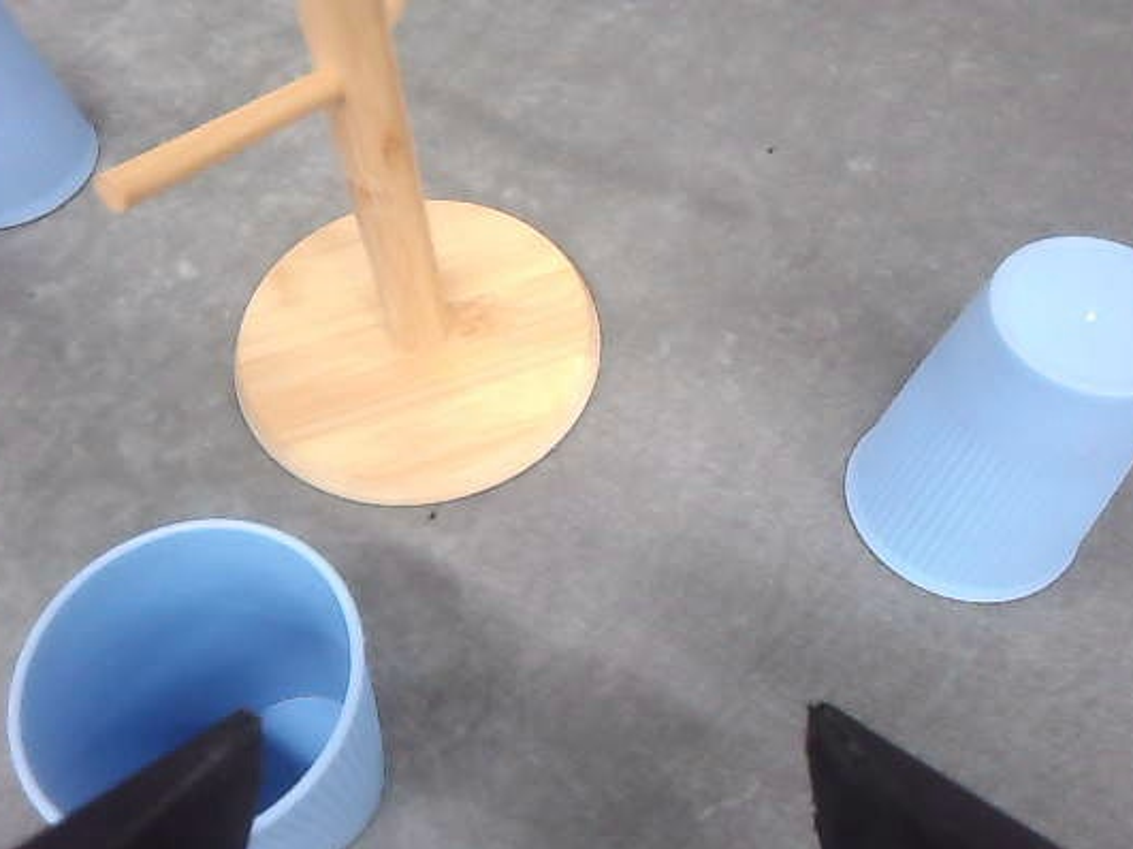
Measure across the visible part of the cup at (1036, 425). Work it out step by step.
True size ≈ 6.9 cm
Opposite edges: (935, 345), (1116, 488)
Size in pixels = √((1116 - 935)² + (488 - 345)²) = 231 px
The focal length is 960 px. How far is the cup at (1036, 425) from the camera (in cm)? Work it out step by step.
Depth = focal length · true size / size in pixels = 960 · 6.9 / 231 = 28.7 cm
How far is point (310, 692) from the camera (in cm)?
32.9
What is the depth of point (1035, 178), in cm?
43.6
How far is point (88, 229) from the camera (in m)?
0.447
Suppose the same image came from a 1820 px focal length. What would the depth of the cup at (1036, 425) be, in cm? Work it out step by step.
Depth = focal length · true size / size in pixels = 1820 · 6.9 / 231 = 54.4 cm
